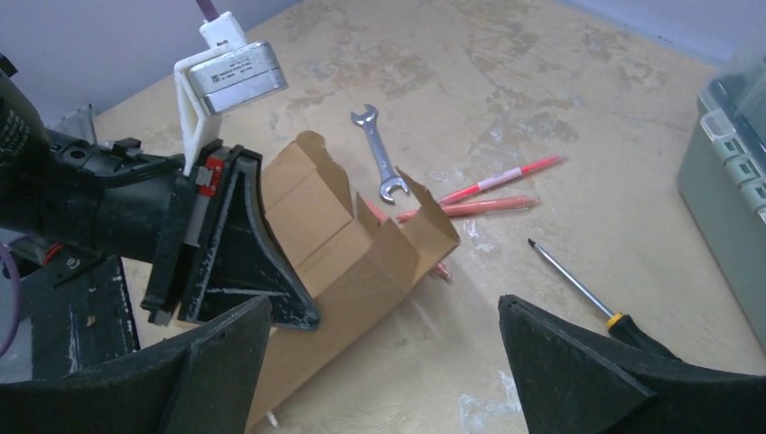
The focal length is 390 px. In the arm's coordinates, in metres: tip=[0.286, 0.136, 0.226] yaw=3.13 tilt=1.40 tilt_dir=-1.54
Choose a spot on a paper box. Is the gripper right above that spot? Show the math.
Paper box: at (359, 259)
Where the gripper would land: (444, 392)
Error right in the picture ≈ -0.038 m
Error up in the picture ≈ 0.063 m
Picture right, in the arm's axes = (cos(yaw), sin(yaw)) = (cos(3.13), sin(3.13)) = (-1.000, 0.012)
Picture up, in the arm's axes = (-sin(yaw), cos(yaw)) = (-0.012, -1.000)
Move = error right × picture right + error up × picture up = -0.038 × (-1.000, 0.012) + 0.063 × (-0.012, -1.000) = (0.037, -0.063) m
Target = tip + move = (0.286, 0.136) + (0.037, -0.063) = (0.323, 0.073) m
Length of the move = √(0.037² + (-0.063)²) = 0.073 m
Lined up (within 0.02 m)? 0.073 ≥ 0.02, so no
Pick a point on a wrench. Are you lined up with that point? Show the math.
Wrench: at (370, 117)
Where the gripper would land: (444, 392)
Error right in the picture ≈ -0.072 m
Error up in the picture ≈ 0.344 m
Picture right, in the arm's axes = (cos(yaw), sin(yaw)) = (cos(3.13), sin(3.13)) = (-1.000, 0.012)
Picture up, in the arm's axes = (-sin(yaw), cos(yaw)) = (-0.012, -1.000)
Move = error right × picture right + error up × picture up = -0.072 × (-1.000, 0.012) + 0.344 × (-0.012, -1.000) = (0.068, -0.345) m
Target = tip + move = (0.286, 0.136) + (0.068, -0.345) = (0.354, -0.209) m
Length of the move = √(0.068² + (-0.345)²) = 0.352 m
Lined up (within 0.02 m)? 0.352 ≥ 0.02, so no
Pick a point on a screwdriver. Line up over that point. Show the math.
Screwdriver: at (623, 329)
Where the gripper would land: (444, 392)
Error right in the picture ≈ 0.145 m
Error up in the picture ≈ 0.038 m
Picture right, in the arm's axes = (cos(yaw), sin(yaw)) = (cos(3.13), sin(3.13)) = (-1.000, 0.012)
Picture up, in the arm's axes = (-sin(yaw), cos(yaw)) = (-0.012, -1.000)
Move = error right × picture right + error up × picture up = 0.145 × (-1.000, 0.012) + 0.038 × (-0.012, -1.000) = (-0.145, -0.036) m
Target = tip + move = (0.286, 0.136) + (-0.145, -0.036) = (0.141, 0.100) m
Length of the move = √((-0.145)² + (-0.036)²) = 0.149 m
Lined up before moving (within 0.02 m)? 0.149 ≥ 0.02, so no
